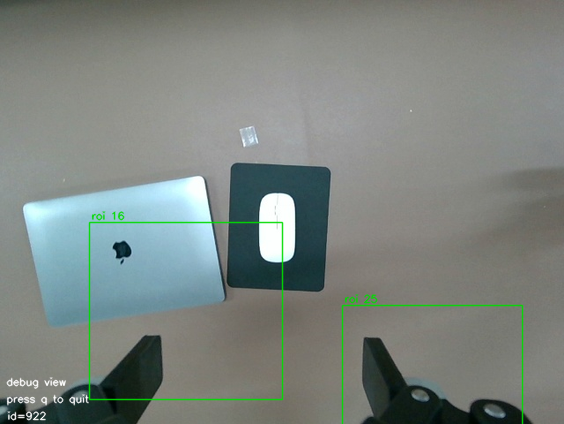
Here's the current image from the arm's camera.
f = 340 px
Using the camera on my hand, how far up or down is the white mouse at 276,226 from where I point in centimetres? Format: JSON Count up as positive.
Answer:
{"up_cm": 1.0}
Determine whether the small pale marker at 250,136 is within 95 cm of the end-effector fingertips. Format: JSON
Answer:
{"answer": true}
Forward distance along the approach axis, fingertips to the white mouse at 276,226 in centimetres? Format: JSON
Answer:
{"answer_cm": 40.0}
